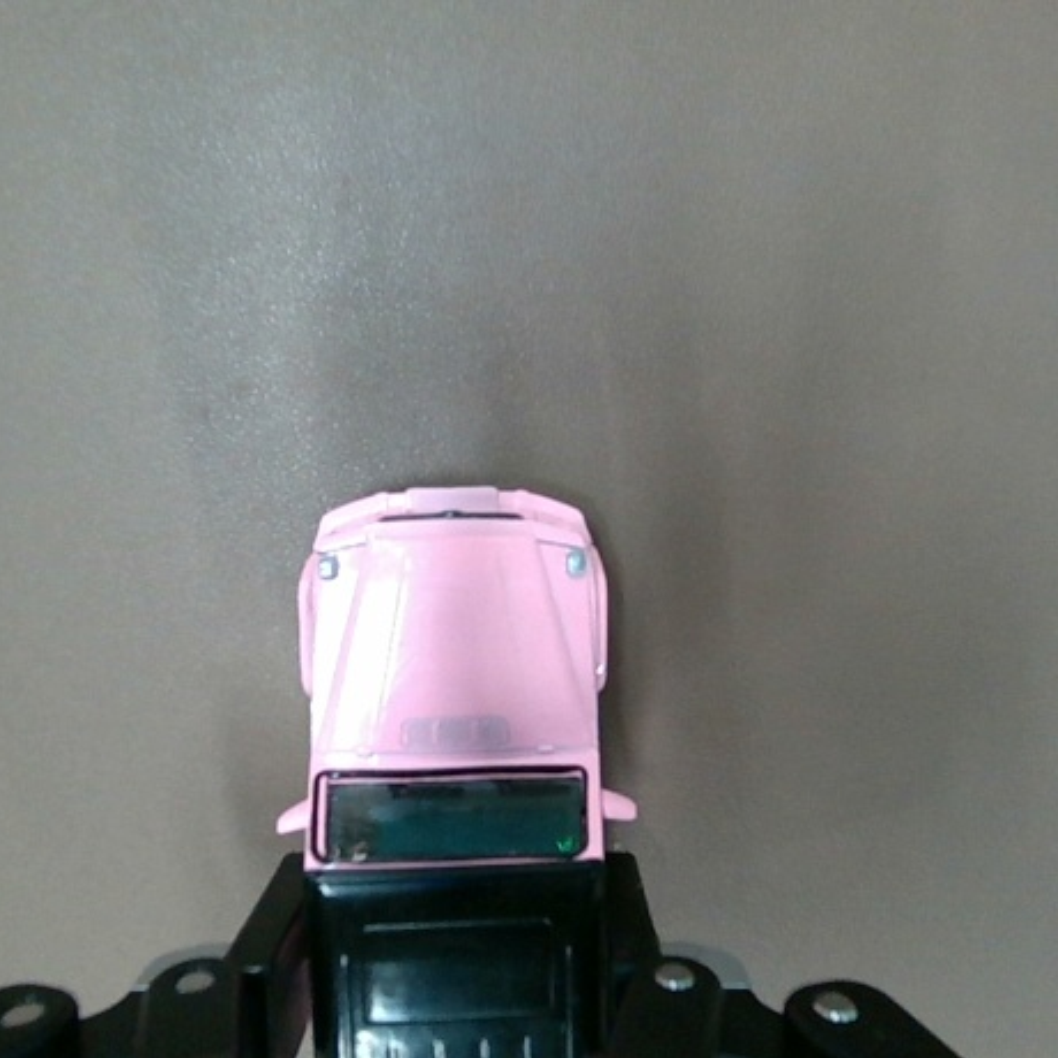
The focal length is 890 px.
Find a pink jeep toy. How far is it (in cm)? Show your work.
Position in the image: (451, 603)
Opposite edges: (444, 487), (458, 862)
Apparent size = sqrt((458 - 444)**2 + (862 - 487)**2) = 375 px
Physical size ~ 5.8 cm
Distance = focal length * physical size / apparent size = 890 * 5.8 / 375 = 13.8 cm
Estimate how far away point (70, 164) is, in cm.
15.4
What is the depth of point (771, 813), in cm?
17.3
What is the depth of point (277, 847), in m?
0.175
